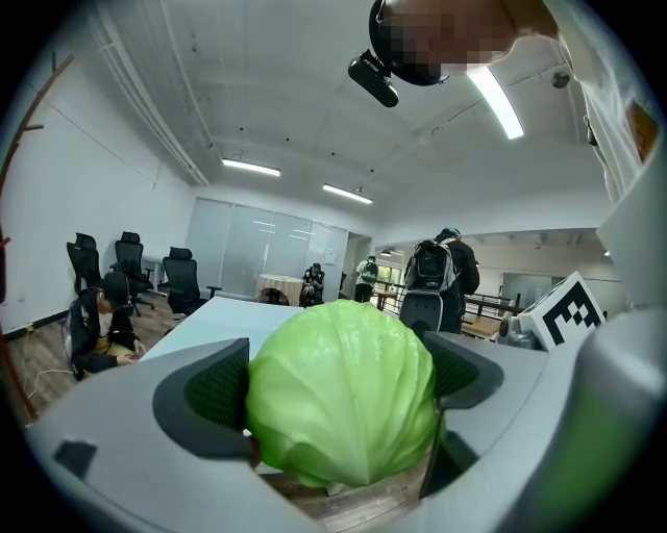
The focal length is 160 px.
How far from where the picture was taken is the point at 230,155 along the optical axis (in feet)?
9.497

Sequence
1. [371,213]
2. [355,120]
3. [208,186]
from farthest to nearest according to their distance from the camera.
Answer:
[371,213]
[208,186]
[355,120]

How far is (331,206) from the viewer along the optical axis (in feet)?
14.058

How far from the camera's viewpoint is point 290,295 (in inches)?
117.79

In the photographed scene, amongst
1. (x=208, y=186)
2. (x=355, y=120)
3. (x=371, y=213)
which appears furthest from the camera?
(x=371, y=213)

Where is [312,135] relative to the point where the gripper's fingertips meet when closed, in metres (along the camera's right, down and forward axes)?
(-0.451, -2.600, 2.458)

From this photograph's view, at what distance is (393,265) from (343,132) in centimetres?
400.8

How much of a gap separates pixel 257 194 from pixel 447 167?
14.298 feet

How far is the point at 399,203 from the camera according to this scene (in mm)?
4010

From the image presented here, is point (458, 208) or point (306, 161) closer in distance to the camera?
point (458, 208)

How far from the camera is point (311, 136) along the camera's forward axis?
2591 millimetres

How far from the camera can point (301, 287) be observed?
3182 mm

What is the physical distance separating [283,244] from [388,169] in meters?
3.073

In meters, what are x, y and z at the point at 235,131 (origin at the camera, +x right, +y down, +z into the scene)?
(-2.012, -2.711, 2.295)

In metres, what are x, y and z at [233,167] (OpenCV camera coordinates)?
(-2.510, -2.462, 3.172)

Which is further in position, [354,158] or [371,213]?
[371,213]

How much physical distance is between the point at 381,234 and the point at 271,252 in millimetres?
3186

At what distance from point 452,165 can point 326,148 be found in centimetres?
263.4

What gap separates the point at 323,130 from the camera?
2420mm

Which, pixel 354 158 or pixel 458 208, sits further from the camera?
pixel 354 158

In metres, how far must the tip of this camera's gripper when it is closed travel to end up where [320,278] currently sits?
3.703

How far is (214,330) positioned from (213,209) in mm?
3755

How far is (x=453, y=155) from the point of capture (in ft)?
7.216

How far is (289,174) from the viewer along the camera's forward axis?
3746 mm

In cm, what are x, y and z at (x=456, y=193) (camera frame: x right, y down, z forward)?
(242.8, -144.5, 252.1)

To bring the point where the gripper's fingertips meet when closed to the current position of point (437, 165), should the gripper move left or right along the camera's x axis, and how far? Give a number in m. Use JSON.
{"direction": "right", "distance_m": 2.102}

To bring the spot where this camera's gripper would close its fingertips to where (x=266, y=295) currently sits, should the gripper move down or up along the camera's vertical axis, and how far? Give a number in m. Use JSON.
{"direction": "down", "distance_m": 0.591}
